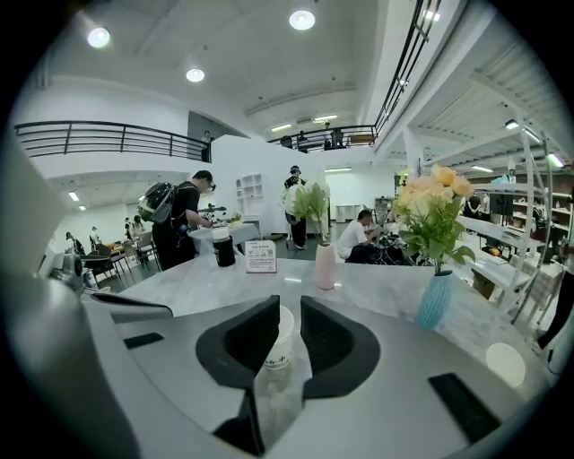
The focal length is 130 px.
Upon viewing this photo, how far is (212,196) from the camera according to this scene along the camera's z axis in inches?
169.96

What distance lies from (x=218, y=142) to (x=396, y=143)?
17.713 feet

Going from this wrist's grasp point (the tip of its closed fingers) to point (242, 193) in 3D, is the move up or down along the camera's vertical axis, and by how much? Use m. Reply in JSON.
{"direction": "up", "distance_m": 1.208}

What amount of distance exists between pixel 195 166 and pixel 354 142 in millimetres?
5541

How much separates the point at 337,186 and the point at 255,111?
209.52 inches

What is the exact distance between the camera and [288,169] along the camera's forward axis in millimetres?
3434

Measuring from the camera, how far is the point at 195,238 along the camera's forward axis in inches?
46.07

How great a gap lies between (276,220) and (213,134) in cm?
450.4

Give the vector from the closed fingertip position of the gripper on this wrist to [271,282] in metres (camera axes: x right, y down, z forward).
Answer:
(-0.054, 0.109, 0.307)

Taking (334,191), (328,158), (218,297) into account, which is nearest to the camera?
(218,297)

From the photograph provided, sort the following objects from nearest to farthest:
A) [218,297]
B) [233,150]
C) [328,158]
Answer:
1. [218,297]
2. [233,150]
3. [328,158]

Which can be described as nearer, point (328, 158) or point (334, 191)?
point (328, 158)

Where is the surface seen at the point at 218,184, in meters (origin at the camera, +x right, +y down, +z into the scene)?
(-2.410, -1.597, 4.075)

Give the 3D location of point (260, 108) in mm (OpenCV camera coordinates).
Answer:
(-1408, -5831, 4968)

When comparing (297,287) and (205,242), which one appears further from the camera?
(205,242)

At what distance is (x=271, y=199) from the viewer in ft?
12.02

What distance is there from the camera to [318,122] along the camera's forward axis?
4949 millimetres

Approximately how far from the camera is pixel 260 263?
481mm

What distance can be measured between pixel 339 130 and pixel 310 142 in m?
1.18

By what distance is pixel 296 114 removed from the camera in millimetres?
5012

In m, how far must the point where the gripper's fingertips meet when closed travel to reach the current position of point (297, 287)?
0.30

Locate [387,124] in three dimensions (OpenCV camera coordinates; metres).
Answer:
(2.284, -2.558, 2.287)

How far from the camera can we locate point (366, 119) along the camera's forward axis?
4.09m

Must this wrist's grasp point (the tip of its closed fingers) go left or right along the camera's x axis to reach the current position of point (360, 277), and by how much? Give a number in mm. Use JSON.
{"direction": "right", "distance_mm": 229}

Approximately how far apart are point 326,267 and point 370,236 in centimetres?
164.4

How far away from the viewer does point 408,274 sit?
350 millimetres

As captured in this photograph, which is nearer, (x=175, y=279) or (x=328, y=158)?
(x=175, y=279)
